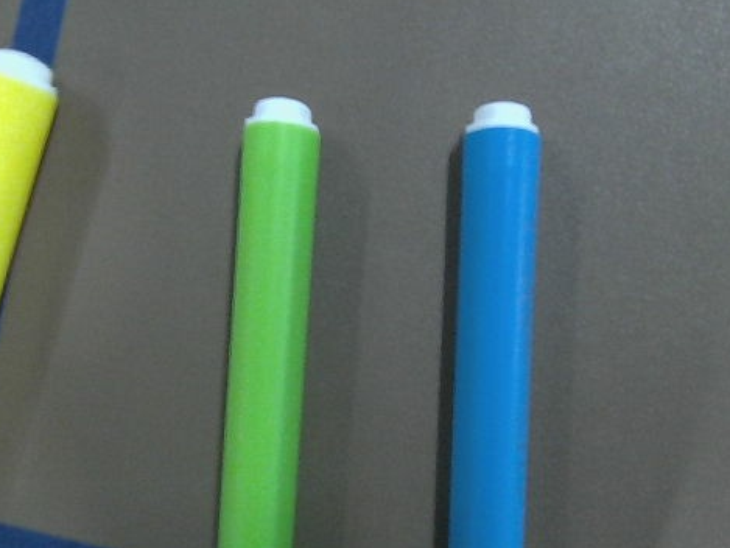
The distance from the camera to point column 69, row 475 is 16 centimetres.
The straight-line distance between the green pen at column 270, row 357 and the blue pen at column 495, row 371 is 5 centimetres.
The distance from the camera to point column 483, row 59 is 16 centimetres.
